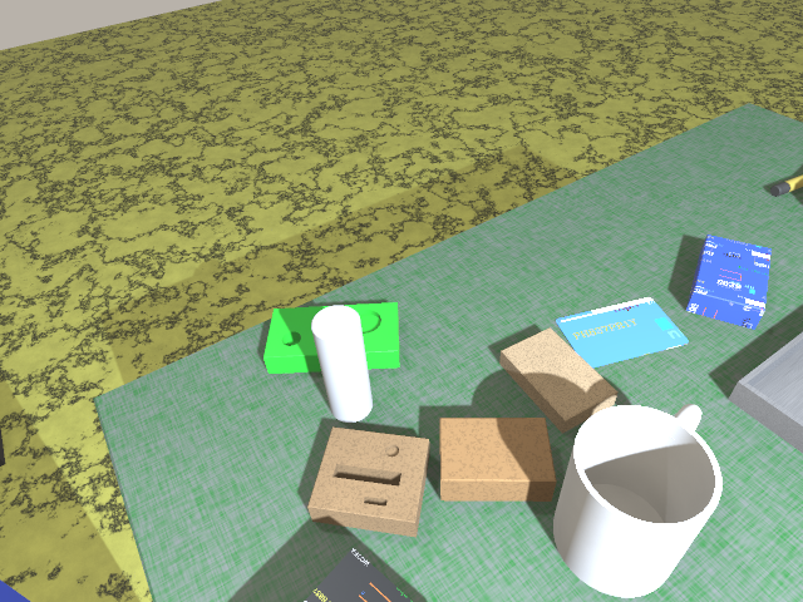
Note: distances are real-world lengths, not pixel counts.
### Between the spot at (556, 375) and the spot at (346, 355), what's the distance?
15.1cm.

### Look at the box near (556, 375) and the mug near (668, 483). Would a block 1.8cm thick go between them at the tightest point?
Yep.

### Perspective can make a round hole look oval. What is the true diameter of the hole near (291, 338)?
1.5cm.

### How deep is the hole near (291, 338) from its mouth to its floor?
0.9cm.

